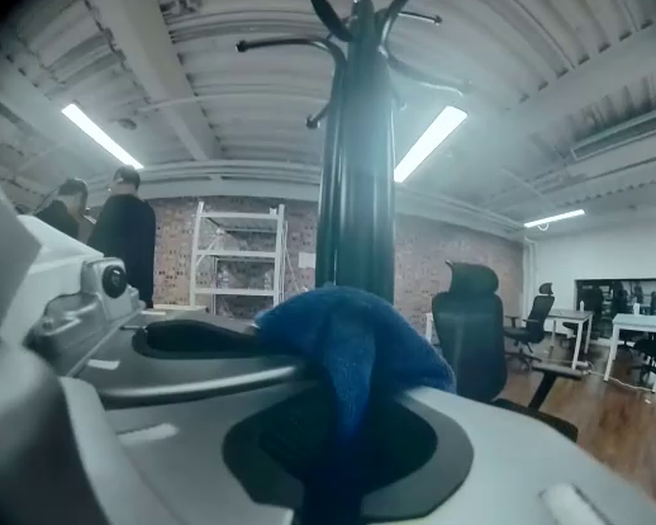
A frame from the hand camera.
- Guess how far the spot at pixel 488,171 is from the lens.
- About 2.23 meters
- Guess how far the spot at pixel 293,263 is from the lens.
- About 2.78 meters
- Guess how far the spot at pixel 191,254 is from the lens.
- About 2.54 meters
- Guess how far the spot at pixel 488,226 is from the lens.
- About 3.40 meters
